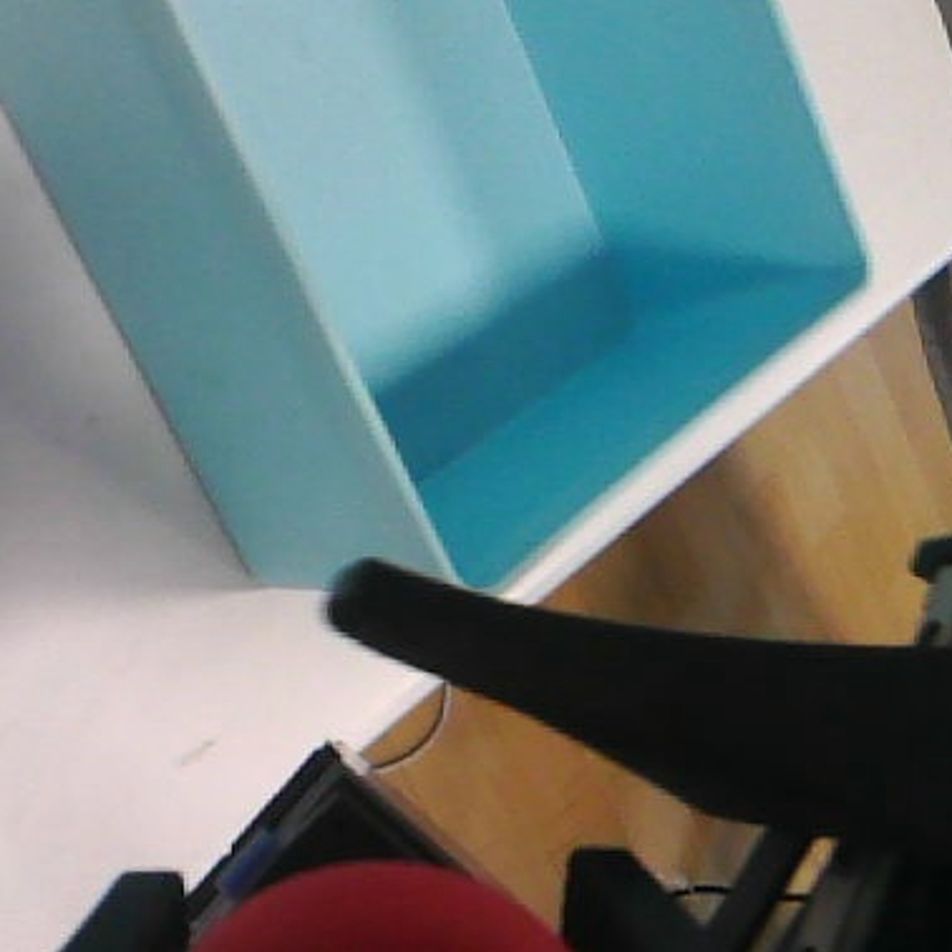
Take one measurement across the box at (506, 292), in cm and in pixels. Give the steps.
True size ≈ 25.3 cm
Edge pixels: (102, 292), (852, 292)
Size in the image = 852 - 102 = 750 px
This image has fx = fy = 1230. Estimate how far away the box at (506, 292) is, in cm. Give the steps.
Depth = focal length × true size / size in the image = 1230 × 25.3 / 750 = 41.5 cm
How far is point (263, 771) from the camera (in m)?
0.396
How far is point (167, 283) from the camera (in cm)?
33.9
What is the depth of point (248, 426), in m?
0.347
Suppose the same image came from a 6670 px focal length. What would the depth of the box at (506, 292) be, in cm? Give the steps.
Depth = focal length × true size / size in the image = 6670 × 25.3 / 750 = 225.0 cm
